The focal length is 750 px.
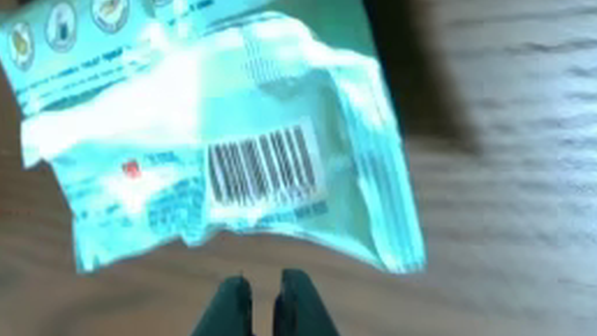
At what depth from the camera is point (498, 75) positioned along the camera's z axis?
0.146 metres

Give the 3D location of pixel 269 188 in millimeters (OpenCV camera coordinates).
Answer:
(-6, 4, 157)

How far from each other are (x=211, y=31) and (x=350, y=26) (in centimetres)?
3.1

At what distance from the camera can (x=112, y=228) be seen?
0.207 m

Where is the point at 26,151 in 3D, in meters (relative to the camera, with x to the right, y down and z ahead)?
(-0.080, -0.005, 0.217)

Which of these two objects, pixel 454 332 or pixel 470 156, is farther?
pixel 454 332

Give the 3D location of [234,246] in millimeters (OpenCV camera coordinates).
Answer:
(-19, 22, 221)

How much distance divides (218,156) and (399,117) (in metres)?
0.040

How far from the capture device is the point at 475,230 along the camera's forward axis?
0.169 m

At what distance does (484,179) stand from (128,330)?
0.170 metres

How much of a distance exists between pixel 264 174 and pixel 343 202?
1.8 centimetres

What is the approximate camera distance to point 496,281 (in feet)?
0.569

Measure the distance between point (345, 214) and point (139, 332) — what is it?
15.4 centimetres

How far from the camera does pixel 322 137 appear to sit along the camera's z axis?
5.83 inches

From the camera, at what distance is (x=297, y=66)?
0.480 feet

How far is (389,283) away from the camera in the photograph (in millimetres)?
193

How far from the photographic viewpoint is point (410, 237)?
14.9cm

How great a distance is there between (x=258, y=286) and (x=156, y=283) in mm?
49

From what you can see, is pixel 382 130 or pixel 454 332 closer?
pixel 382 130

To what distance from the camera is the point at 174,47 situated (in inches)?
6.37
